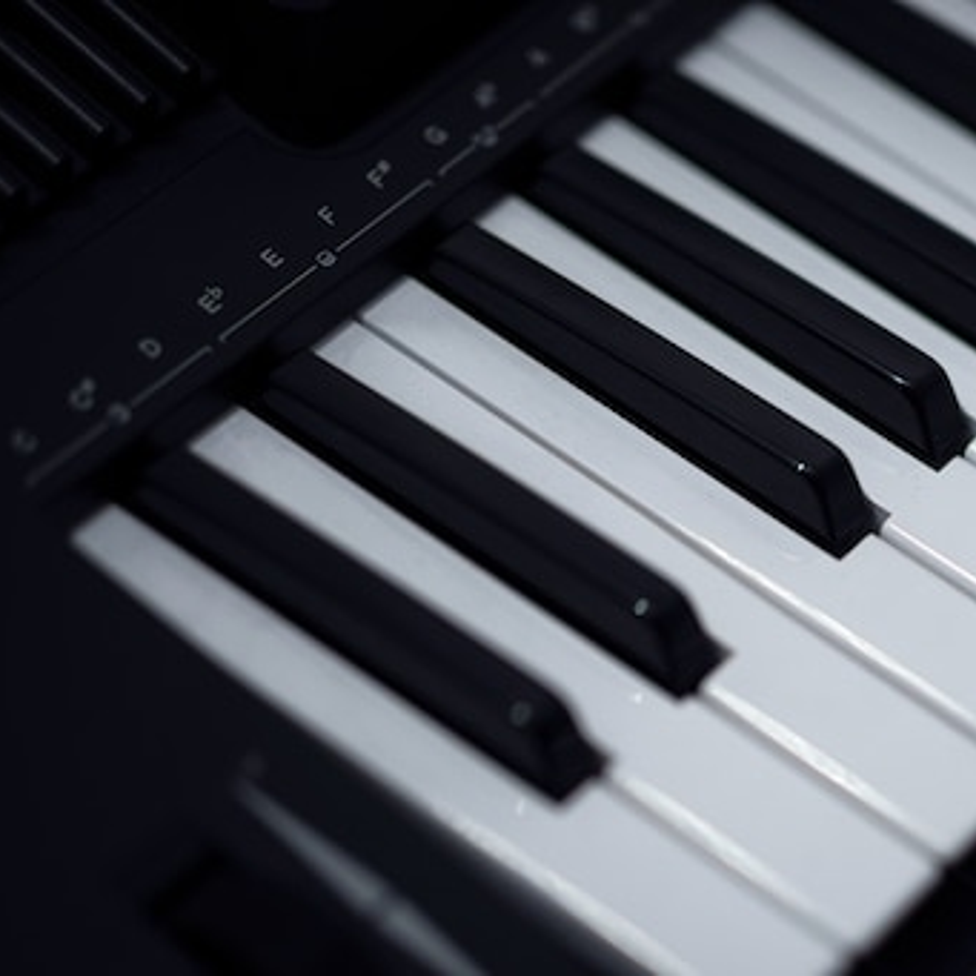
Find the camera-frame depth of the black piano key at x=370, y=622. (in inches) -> Approximately 22.1 in
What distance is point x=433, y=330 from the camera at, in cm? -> Approximately 60.5 cm
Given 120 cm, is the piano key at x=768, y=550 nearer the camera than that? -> Yes
